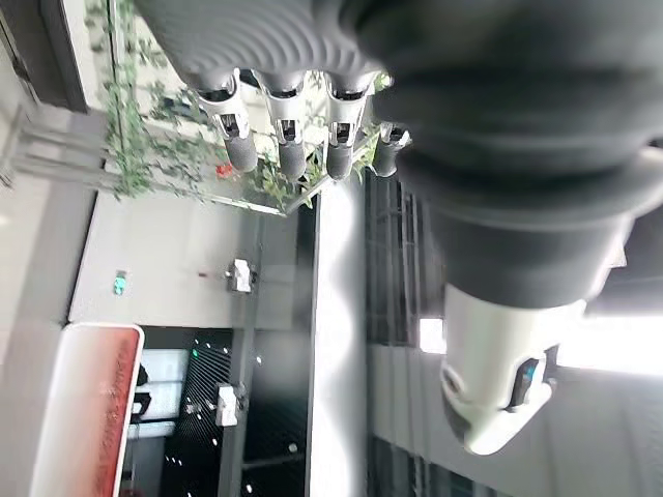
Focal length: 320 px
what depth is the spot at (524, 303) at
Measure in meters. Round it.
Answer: About 0.07 m from the camera.
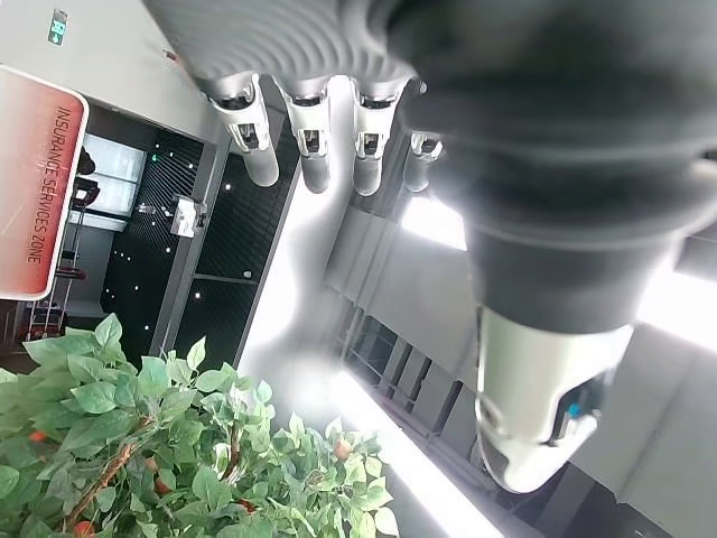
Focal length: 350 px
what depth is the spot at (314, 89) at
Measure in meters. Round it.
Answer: About 0.14 m from the camera.
